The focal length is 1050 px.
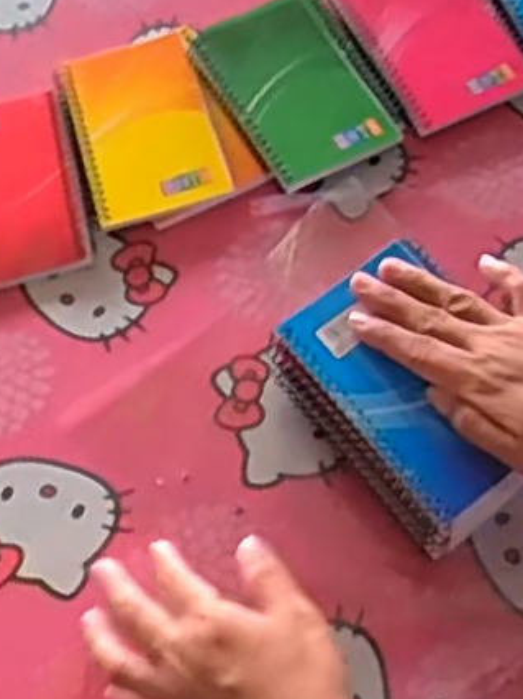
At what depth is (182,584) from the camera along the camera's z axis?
1.644 feet

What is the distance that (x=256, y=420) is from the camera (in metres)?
0.576

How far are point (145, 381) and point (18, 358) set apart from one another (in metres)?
0.074

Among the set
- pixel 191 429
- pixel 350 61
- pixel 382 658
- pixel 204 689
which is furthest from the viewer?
pixel 350 61

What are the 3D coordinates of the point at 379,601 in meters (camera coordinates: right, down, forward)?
(0.060, 0.126, 0.529)

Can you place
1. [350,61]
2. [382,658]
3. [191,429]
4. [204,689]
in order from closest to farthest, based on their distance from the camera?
1. [204,689]
2. [382,658]
3. [191,429]
4. [350,61]

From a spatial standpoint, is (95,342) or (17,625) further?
(95,342)

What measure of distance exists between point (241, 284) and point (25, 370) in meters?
0.131

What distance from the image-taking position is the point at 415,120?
639mm

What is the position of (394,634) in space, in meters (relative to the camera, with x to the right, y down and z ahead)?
(0.066, 0.141, 0.522)

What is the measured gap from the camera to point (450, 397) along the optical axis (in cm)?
49.9

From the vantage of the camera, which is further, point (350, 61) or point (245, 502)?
point (350, 61)

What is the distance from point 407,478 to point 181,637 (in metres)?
0.126

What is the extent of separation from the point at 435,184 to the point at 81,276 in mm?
219

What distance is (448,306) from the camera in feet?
1.688

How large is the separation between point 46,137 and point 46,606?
0.285 meters

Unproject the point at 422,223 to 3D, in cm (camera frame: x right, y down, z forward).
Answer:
(9.6, -7.5, 61.5)

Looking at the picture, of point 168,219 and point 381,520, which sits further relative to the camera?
point 168,219

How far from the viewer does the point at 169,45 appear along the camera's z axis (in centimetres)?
67.4

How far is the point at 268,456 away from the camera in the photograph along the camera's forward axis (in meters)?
0.567

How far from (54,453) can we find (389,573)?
191mm

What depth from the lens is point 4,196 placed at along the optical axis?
2.111ft

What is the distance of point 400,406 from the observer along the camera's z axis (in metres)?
0.512
